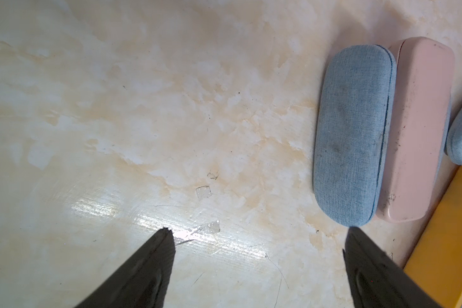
Determine the length of the blue case at pixel (356, 102). In centimetres, please. A rough figure will do. Answer in JSON.
Answer:
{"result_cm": 15}
Camera distance of the blue case at pixel (356, 102), in centimetres? A rough figure will do. Answer in JSON.
Answer:
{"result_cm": 18}
How much is the distance from the pink case at pixel (424, 59) to the blue case at pixel (356, 102), in centimetres? A rough figure will do. Answer in JSON.
Answer:
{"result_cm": 7}
